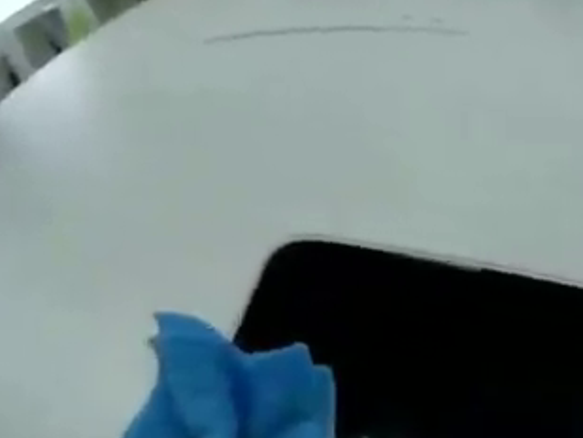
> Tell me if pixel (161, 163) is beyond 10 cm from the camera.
yes
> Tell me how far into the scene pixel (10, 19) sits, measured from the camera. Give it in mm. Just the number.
3457
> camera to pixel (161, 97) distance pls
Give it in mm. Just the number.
356
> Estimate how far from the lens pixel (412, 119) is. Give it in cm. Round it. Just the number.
25
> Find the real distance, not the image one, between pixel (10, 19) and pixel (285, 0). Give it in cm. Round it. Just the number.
482
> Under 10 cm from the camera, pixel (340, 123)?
no
